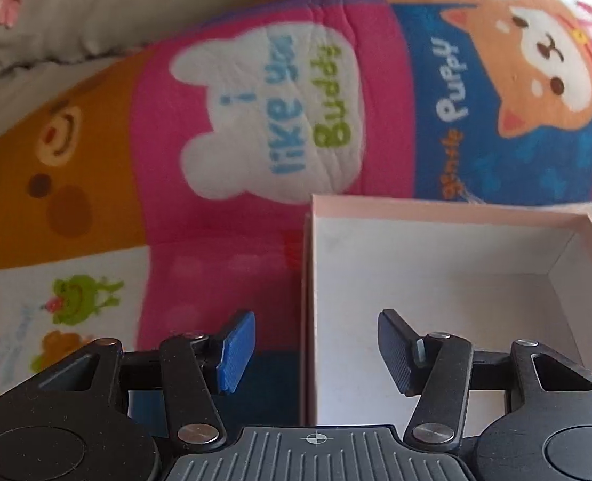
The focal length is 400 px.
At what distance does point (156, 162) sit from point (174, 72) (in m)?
0.07

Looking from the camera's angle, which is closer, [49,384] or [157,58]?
[49,384]

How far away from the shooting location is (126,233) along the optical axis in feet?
0.89

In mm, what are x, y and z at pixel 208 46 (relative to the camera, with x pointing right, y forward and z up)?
(-67, 272, 145)

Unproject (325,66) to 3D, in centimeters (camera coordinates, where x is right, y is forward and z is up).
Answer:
(1.9, 25.7, 12.0)

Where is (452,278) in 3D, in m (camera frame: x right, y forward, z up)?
(0.105, 0.255, -0.026)

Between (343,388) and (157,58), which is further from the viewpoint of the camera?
(157,58)

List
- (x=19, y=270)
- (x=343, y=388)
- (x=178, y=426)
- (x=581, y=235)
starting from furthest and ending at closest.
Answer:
(x=19, y=270) > (x=581, y=235) > (x=343, y=388) > (x=178, y=426)

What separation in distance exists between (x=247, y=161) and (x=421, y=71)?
0.14 meters

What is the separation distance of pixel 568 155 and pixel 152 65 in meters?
0.35

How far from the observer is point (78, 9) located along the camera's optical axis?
2.153 ft

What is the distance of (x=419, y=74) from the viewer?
10.17 inches

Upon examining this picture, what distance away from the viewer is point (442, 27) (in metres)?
0.26

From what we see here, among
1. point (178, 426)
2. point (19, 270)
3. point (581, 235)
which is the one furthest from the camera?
point (19, 270)

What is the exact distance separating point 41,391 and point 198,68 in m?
0.25

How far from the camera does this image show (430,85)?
260mm

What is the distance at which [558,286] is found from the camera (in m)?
0.24

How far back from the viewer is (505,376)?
0.08 metres

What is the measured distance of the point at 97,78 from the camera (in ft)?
0.96

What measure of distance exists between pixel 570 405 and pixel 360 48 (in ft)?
0.86

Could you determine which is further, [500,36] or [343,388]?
[500,36]

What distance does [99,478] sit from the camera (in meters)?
0.05

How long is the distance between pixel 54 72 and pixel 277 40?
69.3cm
